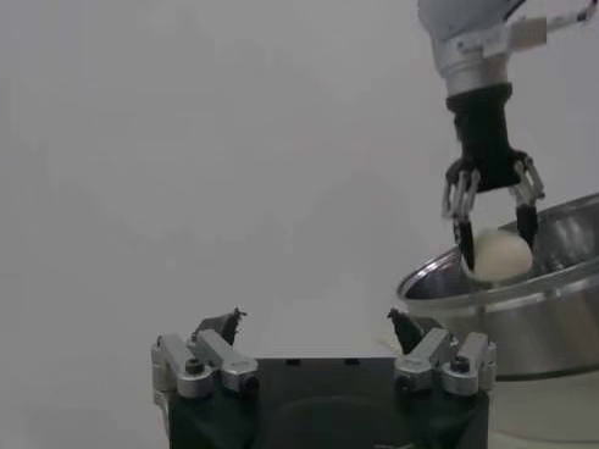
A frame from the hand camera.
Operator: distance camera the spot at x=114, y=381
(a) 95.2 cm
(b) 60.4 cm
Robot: b
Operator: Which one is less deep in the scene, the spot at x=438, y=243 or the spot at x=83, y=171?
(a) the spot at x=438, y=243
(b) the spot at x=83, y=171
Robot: b
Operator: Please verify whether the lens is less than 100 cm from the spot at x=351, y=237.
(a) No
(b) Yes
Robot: b
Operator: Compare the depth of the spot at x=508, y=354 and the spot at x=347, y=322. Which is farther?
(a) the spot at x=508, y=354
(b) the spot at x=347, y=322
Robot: b
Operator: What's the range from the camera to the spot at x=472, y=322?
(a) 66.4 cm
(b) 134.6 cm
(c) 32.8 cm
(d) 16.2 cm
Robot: c
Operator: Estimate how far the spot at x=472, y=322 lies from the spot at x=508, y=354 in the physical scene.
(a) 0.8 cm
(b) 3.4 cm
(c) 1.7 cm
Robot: b
